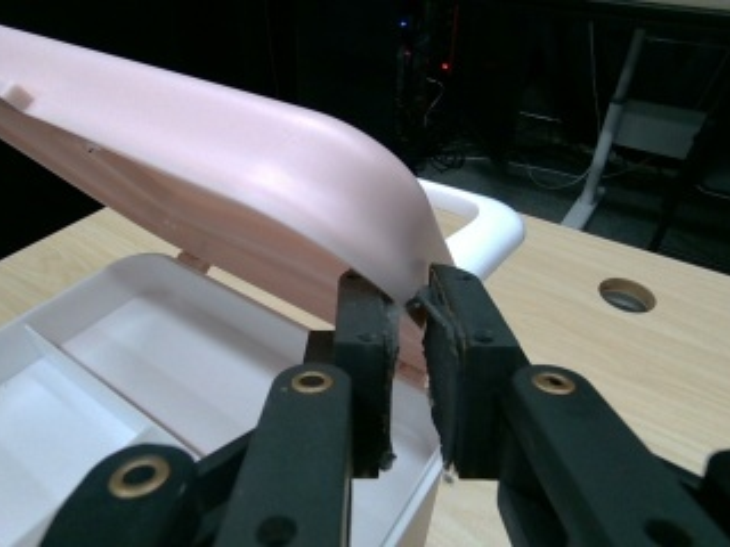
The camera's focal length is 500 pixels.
what depth is point (65, 124) at Answer: 11.2 centimetres.
Point (573, 174) and point (12, 513): distance? Answer: 210.0 centimetres.
Find the depth of point (338, 92). Answer: 162.6 centimetres.
I want the one farther from the camera, point (12, 466) or point (573, 174). Answer: Point (573, 174).
